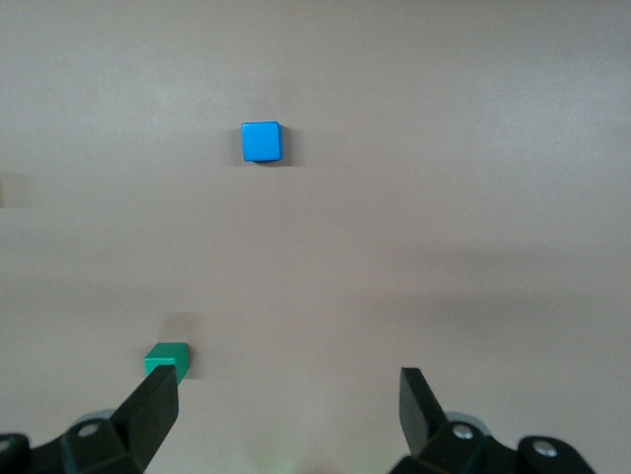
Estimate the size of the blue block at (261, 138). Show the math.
True size ~ 5.0 cm
Opposite edges: (261, 123), (263, 161)
Size in the image = sqrt((263 - 261)**2 + (161 - 123)**2) = 38 px
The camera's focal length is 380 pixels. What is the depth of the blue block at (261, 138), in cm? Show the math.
Depth = focal length * true size / size in the image = 380 * 5.0 / 38 = 50.0 cm
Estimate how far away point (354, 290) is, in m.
0.598
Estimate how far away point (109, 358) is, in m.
0.628
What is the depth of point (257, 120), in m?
0.546
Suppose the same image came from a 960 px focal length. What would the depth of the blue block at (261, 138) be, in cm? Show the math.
Depth = focal length * true size / size in the image = 960 * 5.0 / 38 = 126.3 cm
